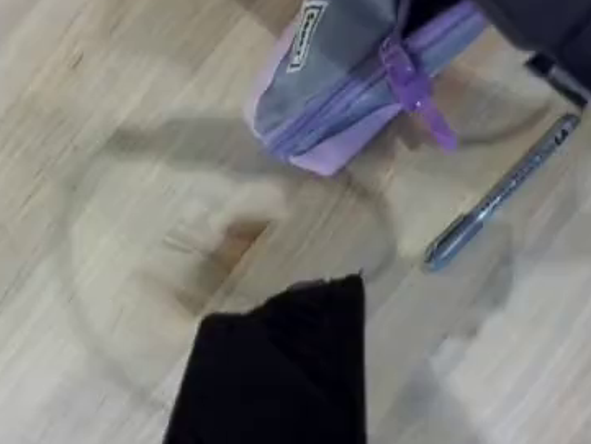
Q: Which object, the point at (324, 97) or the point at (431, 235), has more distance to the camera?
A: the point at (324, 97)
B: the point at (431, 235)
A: B
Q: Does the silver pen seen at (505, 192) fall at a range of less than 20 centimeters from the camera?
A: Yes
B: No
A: B
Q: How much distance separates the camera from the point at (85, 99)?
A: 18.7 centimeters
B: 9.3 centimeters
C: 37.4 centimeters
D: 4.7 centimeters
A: C
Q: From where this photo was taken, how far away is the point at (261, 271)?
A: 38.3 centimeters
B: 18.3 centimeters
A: A
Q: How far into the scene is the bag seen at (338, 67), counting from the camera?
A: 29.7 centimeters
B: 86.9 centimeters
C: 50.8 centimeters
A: A
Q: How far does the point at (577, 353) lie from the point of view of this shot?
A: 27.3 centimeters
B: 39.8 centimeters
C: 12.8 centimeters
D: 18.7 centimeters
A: B
